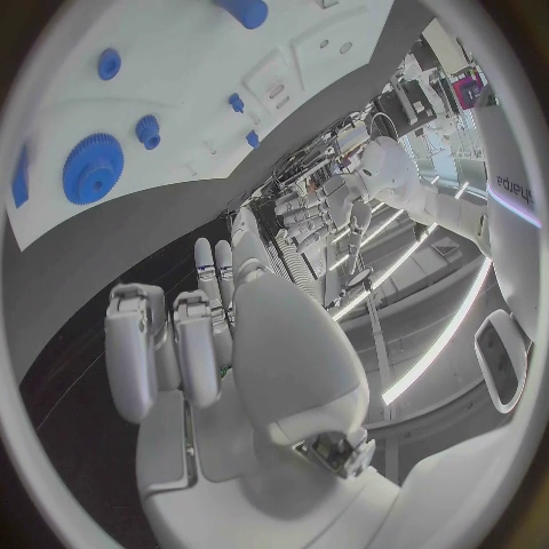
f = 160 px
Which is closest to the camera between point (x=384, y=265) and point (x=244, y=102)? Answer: point (x=244, y=102)
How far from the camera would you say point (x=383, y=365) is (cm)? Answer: 181.4
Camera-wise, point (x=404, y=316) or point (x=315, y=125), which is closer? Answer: point (x=315, y=125)
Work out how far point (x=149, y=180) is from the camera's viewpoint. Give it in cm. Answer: 15.0
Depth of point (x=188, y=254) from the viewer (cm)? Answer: 77.0
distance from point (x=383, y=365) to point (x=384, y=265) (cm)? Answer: 290.9
